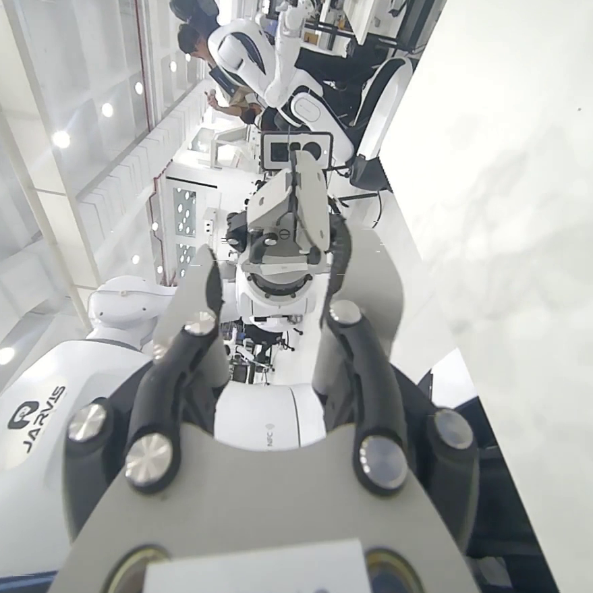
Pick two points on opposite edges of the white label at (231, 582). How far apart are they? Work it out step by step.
Physical size ≈ 3.3 cm
Endpoints: (144, 582), (368, 582)
Size in pixels = 368 − 144 = 224 px
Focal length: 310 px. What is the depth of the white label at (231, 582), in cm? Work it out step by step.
Depth = focal length × physical size ÷ size in pixels = 310 × 3.3 ÷ 224 = 4.6 cm
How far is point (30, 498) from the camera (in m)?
0.297
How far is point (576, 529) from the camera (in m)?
0.171
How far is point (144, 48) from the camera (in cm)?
489.3
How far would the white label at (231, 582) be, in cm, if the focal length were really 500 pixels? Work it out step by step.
Depth = focal length × physical size ÷ size in pixels = 500 × 3.3 ÷ 224 = 7.4 cm
